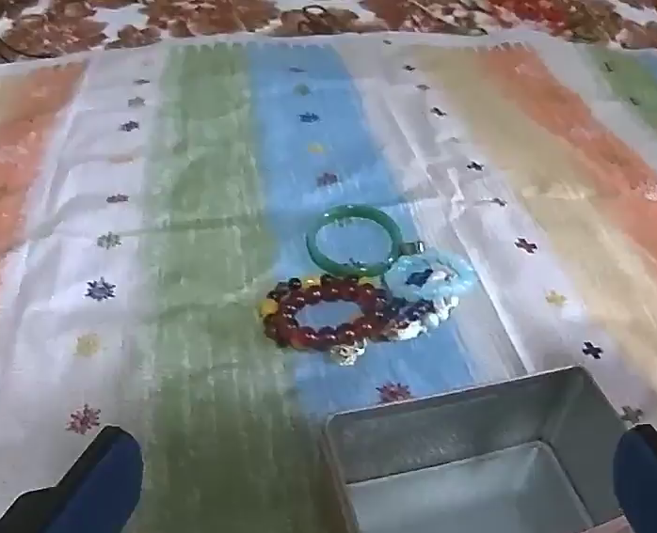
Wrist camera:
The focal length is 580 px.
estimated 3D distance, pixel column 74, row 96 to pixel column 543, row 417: 61.0 centimeters
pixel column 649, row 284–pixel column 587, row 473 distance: 21.8 centimeters
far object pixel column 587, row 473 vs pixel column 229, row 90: Pixel column 229, row 90
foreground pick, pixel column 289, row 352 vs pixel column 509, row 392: Pixel column 509, row 392
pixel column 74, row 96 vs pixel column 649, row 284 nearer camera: Pixel column 649, row 284
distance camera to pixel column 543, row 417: 29.6 centimeters
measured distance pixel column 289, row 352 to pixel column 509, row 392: 14.8 centimeters
